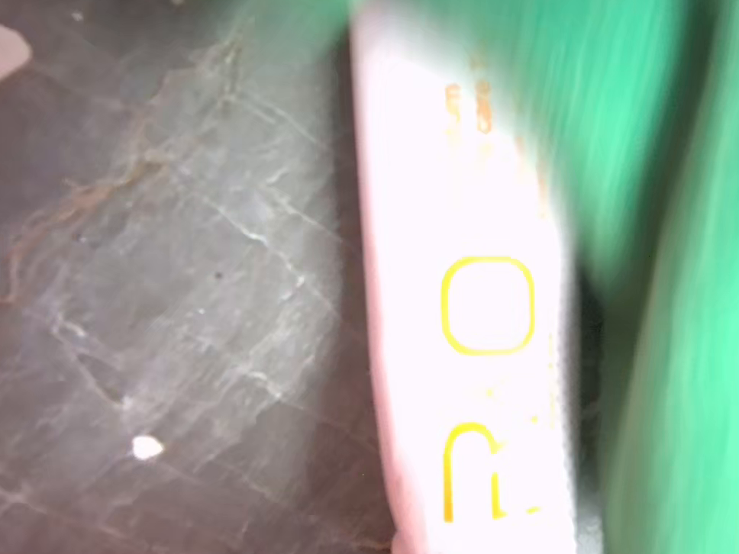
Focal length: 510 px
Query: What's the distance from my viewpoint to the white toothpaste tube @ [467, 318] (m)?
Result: 0.077 m
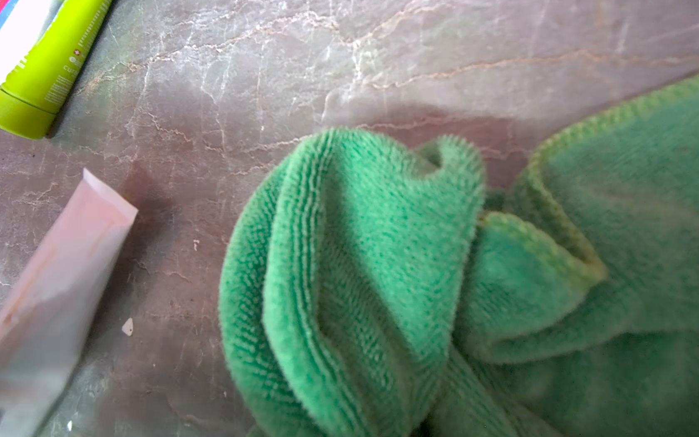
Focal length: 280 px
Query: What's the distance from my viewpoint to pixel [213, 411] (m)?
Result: 0.126 m
